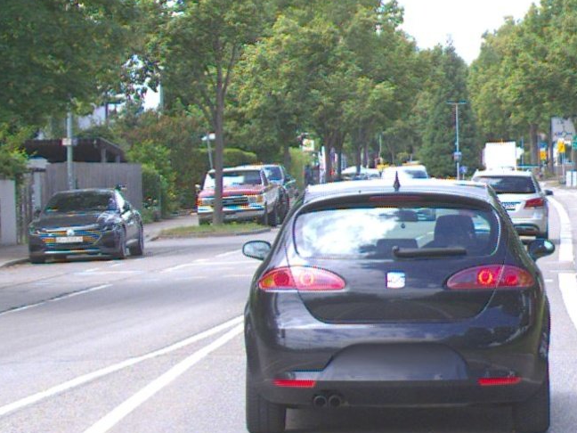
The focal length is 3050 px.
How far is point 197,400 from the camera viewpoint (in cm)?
1962

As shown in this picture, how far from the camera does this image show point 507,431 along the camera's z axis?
55.0ft

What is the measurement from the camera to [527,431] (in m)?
16.5

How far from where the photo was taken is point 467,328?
635 inches

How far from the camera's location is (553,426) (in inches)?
650

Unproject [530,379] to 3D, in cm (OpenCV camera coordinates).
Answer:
(128, 86, 1616)

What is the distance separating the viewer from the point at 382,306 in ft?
53.2

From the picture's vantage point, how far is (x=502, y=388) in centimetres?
1581

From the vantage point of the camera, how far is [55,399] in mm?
19967

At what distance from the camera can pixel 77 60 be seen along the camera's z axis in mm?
66549
